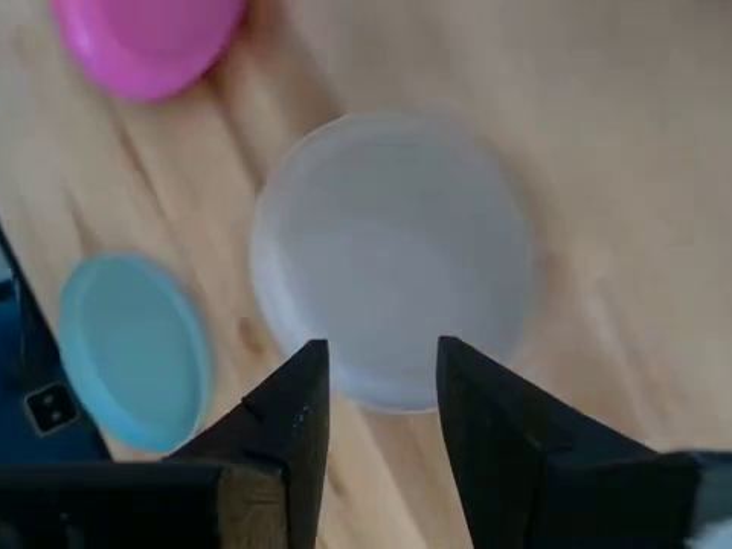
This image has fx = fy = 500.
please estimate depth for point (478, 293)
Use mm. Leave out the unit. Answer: 300
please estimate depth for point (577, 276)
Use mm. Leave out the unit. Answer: 275
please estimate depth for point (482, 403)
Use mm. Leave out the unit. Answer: 78
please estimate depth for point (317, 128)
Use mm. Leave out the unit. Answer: 320
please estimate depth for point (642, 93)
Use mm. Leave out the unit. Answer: 244
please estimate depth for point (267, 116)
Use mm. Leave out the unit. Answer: 333
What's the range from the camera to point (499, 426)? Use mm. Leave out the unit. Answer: 73
